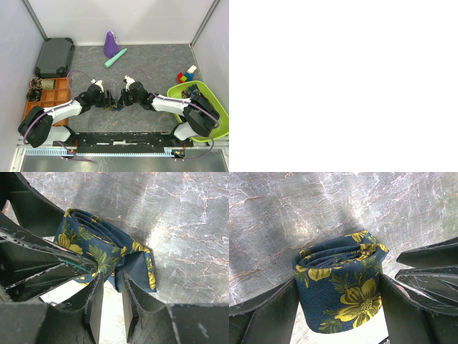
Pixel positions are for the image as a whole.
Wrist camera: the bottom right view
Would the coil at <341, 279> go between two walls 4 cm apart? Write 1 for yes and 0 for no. 0
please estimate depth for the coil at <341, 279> About 11.2 cm.
